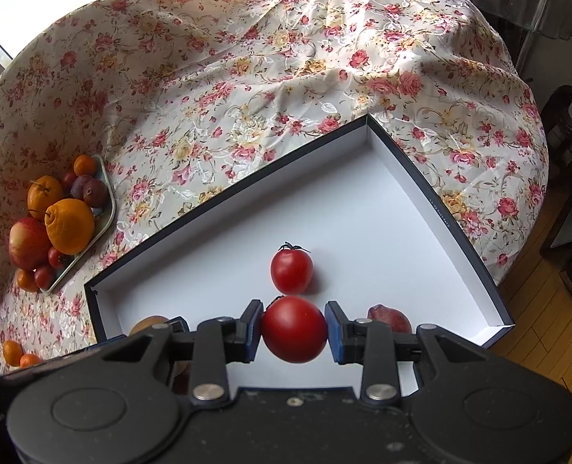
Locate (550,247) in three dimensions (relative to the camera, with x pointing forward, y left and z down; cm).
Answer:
(50.4, -64.5, 3.5)

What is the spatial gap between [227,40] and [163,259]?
1.160 ft

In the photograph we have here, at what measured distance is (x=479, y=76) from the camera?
239 millimetres

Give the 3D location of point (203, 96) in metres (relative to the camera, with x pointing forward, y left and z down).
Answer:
(0.361, 0.114, -0.184)

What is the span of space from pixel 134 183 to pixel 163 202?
0.226 feet

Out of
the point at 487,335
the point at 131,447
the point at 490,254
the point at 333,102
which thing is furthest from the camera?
the point at 333,102

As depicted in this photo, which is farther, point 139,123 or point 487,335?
point 139,123

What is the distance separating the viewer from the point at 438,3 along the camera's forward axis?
0.881 feet

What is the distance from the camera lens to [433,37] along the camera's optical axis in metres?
0.234

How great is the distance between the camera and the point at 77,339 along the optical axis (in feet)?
0.922

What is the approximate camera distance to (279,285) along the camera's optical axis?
0.229m

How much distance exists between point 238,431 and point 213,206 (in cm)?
22.5

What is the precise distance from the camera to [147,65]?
1.165ft

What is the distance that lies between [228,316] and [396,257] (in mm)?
154

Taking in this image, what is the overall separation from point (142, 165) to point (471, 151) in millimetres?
387

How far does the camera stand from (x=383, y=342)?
0.078 metres

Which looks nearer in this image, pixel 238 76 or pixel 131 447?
pixel 131 447

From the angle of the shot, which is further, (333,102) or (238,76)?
(238,76)

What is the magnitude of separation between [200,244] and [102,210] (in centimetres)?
17.4

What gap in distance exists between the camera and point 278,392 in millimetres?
57

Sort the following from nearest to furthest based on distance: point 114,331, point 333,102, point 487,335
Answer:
point 487,335 < point 114,331 < point 333,102

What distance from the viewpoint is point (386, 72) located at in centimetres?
25.2

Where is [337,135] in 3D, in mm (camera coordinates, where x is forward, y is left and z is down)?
(247, -45, -85)
